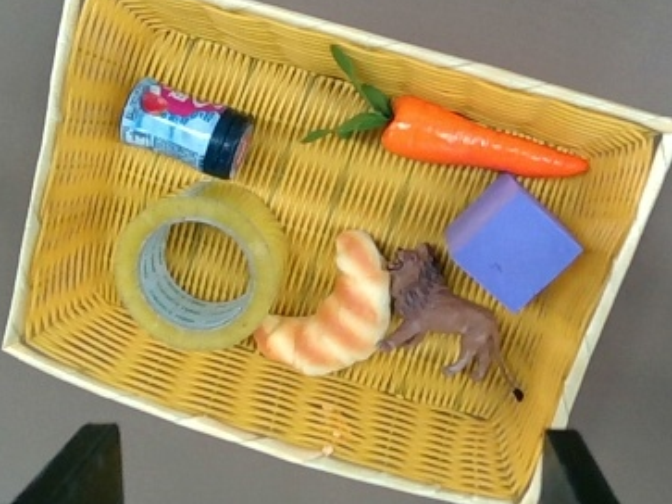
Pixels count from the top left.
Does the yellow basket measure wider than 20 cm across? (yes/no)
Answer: yes
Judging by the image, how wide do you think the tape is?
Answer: 11.9 cm
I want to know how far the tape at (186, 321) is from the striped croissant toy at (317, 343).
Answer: 9.4 cm
